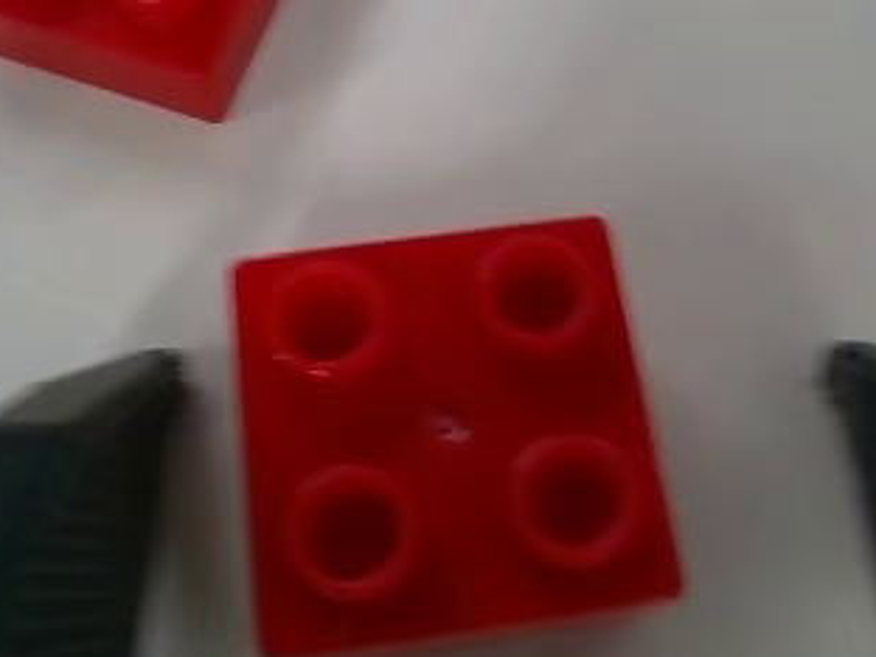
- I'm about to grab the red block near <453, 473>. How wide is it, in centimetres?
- About 3.2 centimetres
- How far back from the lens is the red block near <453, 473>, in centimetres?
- About 8.5 centimetres
